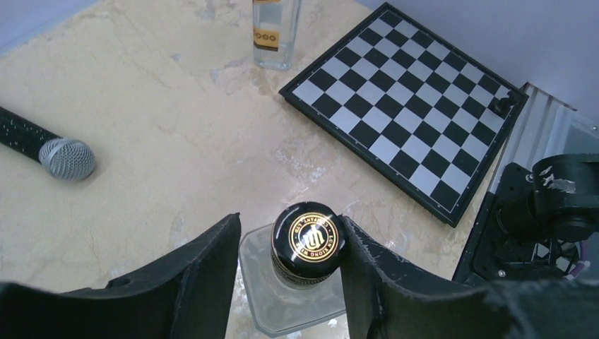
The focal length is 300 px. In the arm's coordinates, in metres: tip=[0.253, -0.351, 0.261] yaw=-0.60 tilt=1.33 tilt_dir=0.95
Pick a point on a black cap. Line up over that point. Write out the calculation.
Black cap: pixel (309, 232)
Spot straight below the gripper: (287, 221)
Offset right in the picture ≈ 0.008 m
Offset up in the picture ≈ -0.009 m
Picture right, in the arm's axes = (cos(yaw), sin(yaw)) = (cos(-0.60), sin(-0.60)) = (0.825, -0.565)
Picture up, in the arm's axes = (-sin(yaw), cos(yaw)) = (0.565, 0.825)
Move = offset right × picture right + offset up × picture up = 0.008 × (0.825, -0.565) + (-0.009) × (0.565, 0.825) = (0.002, -0.012) m
New position = tip + move = (0.253, -0.351) + (0.002, -0.012) = (0.255, -0.363) m
Length of the move = √(0.002² + (-0.012)²) = 0.012 m
Lined up to begin with (within 0.02 m)? 0.012 < 0.02, so yes
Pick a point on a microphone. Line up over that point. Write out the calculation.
Microphone: pixel (63, 155)
Spot straight below the gripper: (287, 221)
Offset right in the picture ≈ -0.247 m
Offset up in the picture ≈ 0.129 m
Picture right, in the arm's axes = (cos(yaw), sin(yaw)) = (cos(-0.60), sin(-0.60)) = (0.825, -0.565)
Picture up, in the arm's axes = (-sin(yaw), cos(yaw)) = (0.565, 0.825)
Move = offset right × picture right + offset up × picture up = -0.247 × (0.825, -0.565) + 0.129 × (0.565, 0.825) = (-0.131, 0.246) m
New position = tip + move = (0.253, -0.351) + (-0.131, 0.246) = (0.122, -0.105) m
Length of the move = √((-0.131)² + 0.246²) = 0.279 m
Lined up to begin with (within 0.02 m)? 0.279 ≥ 0.02, so no
